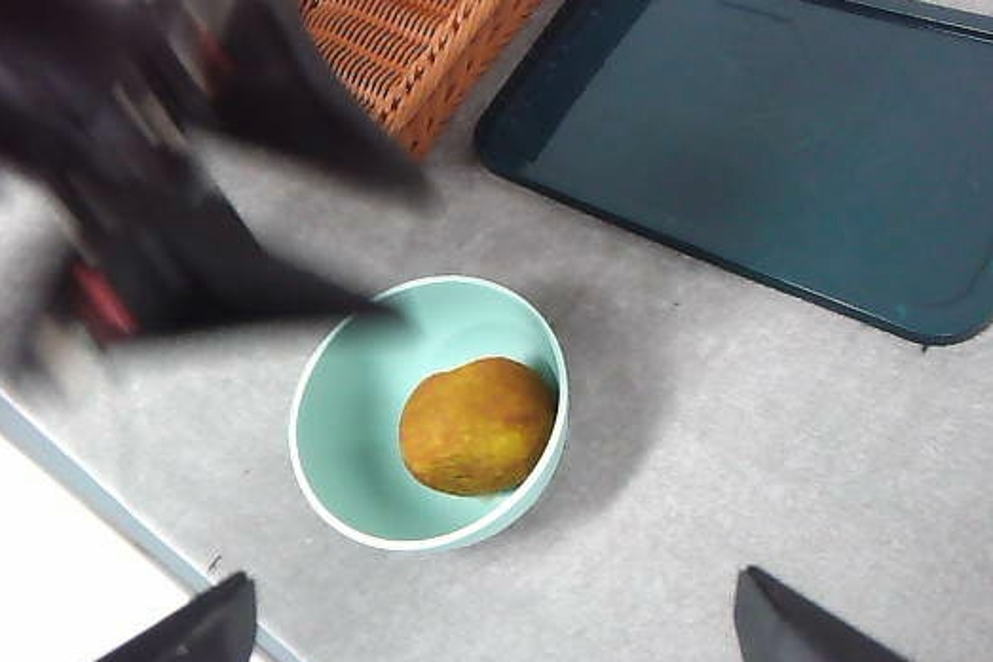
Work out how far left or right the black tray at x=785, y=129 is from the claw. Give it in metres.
right by 0.137
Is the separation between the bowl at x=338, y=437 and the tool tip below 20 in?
yes
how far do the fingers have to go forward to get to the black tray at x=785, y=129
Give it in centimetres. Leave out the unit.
32.0
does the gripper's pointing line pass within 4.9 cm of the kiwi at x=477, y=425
no
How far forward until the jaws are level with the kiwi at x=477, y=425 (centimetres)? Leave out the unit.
21.1
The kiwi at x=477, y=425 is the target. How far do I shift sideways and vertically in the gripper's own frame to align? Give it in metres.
left by 0.008 and down by 0.065
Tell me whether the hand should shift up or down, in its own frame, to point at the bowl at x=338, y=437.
down
